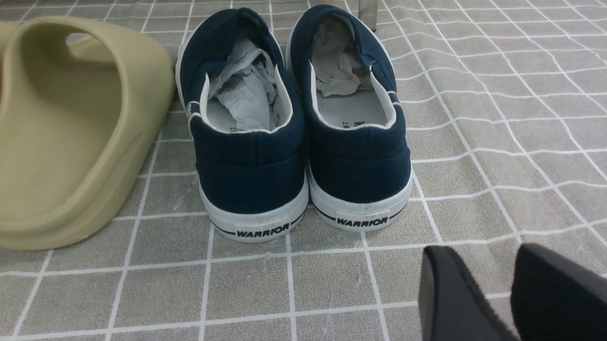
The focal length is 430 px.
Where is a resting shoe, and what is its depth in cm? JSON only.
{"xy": [237, 88], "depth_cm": 30.2}
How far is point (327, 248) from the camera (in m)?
0.28
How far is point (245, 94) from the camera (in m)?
0.30
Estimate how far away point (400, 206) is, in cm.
27.8
